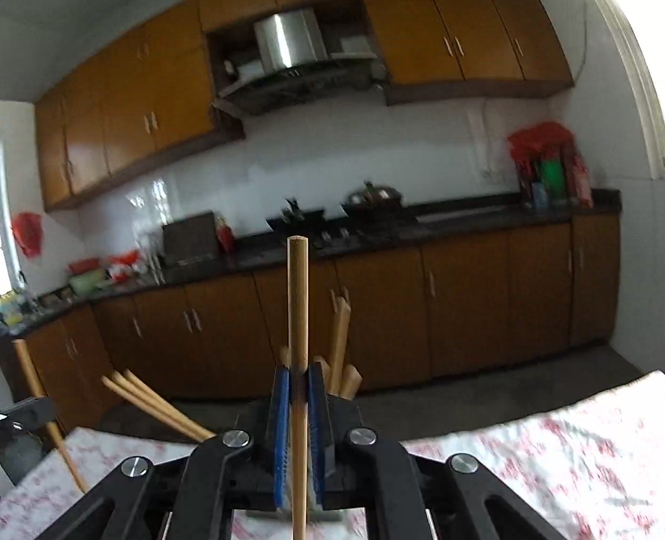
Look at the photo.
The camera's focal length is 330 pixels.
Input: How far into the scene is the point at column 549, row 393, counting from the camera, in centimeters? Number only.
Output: 121.9
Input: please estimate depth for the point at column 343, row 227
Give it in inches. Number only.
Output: 67.8
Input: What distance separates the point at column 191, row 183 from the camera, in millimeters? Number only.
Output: 2018
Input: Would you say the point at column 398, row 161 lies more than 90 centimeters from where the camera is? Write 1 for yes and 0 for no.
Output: 1
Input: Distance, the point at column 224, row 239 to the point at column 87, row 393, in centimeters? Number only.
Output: 131.1
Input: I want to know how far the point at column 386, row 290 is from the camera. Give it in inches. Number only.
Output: 56.9
